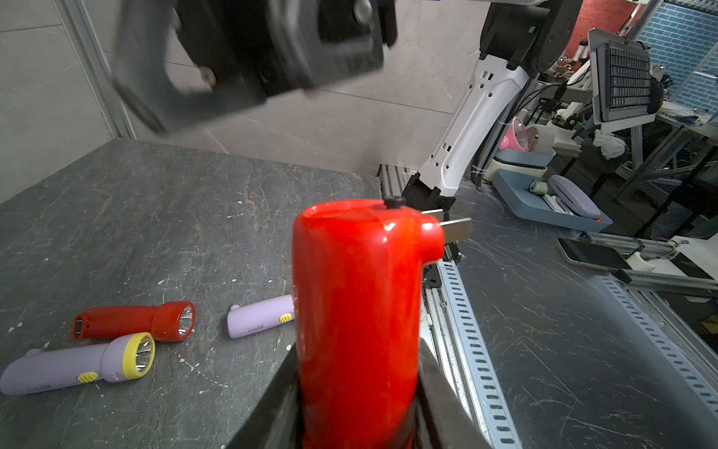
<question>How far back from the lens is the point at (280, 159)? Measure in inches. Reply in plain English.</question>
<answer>The point at (280, 159) appears at a camera distance of 30.3 inches.</answer>
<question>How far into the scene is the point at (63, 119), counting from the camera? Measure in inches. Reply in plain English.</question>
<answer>From the viewpoint of this photo, the point at (63, 119) is 21.4 inches away.</answer>
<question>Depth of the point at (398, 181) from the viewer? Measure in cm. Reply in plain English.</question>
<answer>The distance between the lens and the point at (398, 181) is 71.9 centimetres.</answer>
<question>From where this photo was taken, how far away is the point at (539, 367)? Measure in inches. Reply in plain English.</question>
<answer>The camera sees the point at (539, 367) at a depth of 15.1 inches.</answer>
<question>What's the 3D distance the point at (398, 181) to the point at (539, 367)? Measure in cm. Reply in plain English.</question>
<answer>The distance separating the point at (398, 181) and the point at (539, 367) is roughly 48.5 centimetres.</answer>
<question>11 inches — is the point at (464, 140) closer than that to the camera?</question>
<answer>no</answer>
